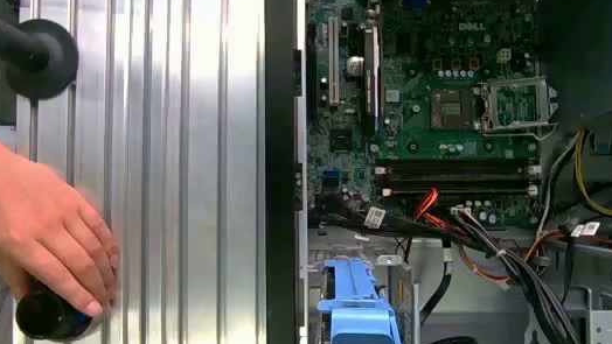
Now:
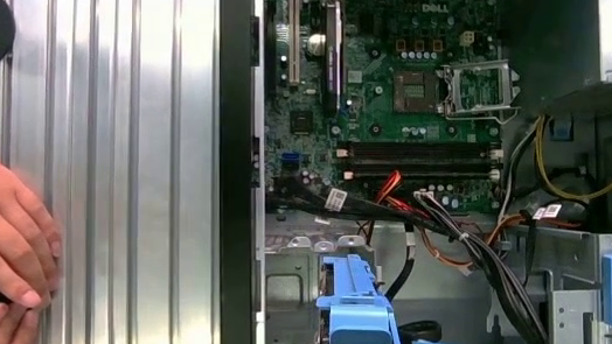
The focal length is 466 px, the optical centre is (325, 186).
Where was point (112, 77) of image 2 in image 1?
[164, 102]
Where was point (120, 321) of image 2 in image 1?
[172, 328]
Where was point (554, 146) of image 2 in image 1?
[594, 160]
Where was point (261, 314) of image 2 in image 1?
[304, 326]
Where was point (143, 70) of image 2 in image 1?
[192, 94]
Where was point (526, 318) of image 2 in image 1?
[563, 336]
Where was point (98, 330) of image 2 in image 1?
[152, 336]
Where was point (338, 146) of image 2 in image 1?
[376, 163]
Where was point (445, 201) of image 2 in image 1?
[483, 216]
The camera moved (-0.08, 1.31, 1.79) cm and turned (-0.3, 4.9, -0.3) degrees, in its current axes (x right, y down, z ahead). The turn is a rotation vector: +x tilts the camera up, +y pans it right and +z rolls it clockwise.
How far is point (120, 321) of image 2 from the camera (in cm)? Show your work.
Match in image 1: (172, 328)
Lens distortion: small
With the camera's turn undone = (172, 328) rotated by (0.3, -4.9, 0.3) degrees = (126, 329)
Disparity in y = 329 - 321 = 8 px, too small to triangulate
Depth by eye ≈ 43.9 cm
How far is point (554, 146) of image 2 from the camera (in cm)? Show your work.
Match in image 1: (594, 160)
Lens distortion: small
With the camera's turn undone = (594, 160) rotated by (0.3, -4.9, 0.3) degrees = (543, 160)
Disparity in y = 160 - 146 = 14 px
Pixels from centre = 160 - 186 = -26 px
Depth = (focal length · move down - pixels from centre · move ahead) / disparity = (466 · 1.31 - (-26) · 1.79) / 14 = (610.46 - (-46.54)) / 14 = 657 / 14 = 46.9 cm
